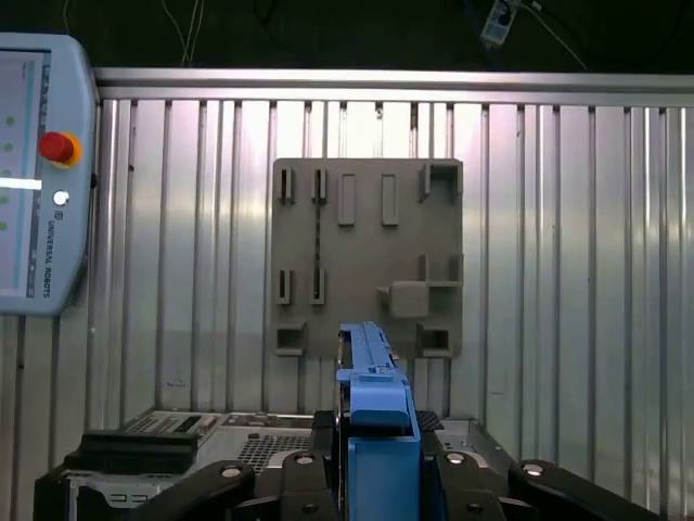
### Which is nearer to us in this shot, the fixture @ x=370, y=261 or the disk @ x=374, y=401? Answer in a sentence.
Of the fixture @ x=370, y=261 and the disk @ x=374, y=401, the one in front from the camera's view is the disk.

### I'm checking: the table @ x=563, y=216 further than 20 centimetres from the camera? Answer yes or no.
yes

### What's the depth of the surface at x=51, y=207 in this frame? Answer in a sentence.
From the viewpoint of this photo, the surface at x=51, y=207 is 44.6 centimetres away.

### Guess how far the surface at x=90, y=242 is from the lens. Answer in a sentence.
Along the camera's viewing axis, the surface at x=90, y=242 is 48.5 centimetres out.

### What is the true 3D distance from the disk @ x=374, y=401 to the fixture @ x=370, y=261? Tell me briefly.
Straight-line distance, the disk @ x=374, y=401 to the fixture @ x=370, y=261: 34.2 centimetres.

